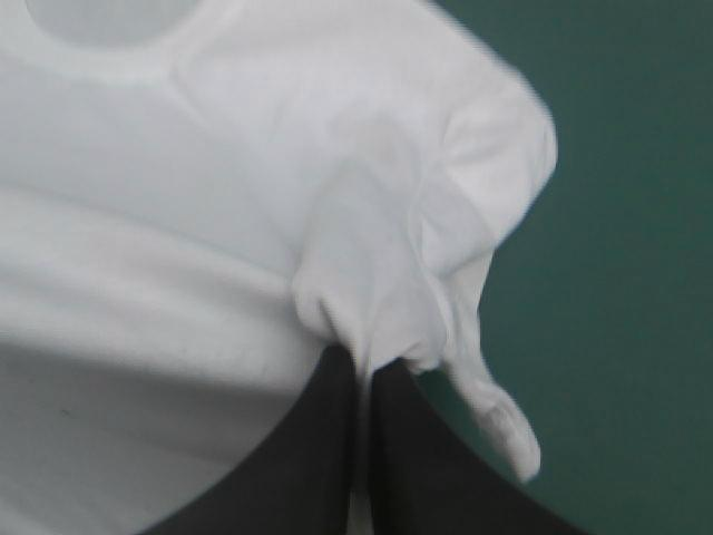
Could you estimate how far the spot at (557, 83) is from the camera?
~319 mm

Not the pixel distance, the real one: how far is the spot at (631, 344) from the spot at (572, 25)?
~184 mm

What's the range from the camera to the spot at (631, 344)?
~297 mm

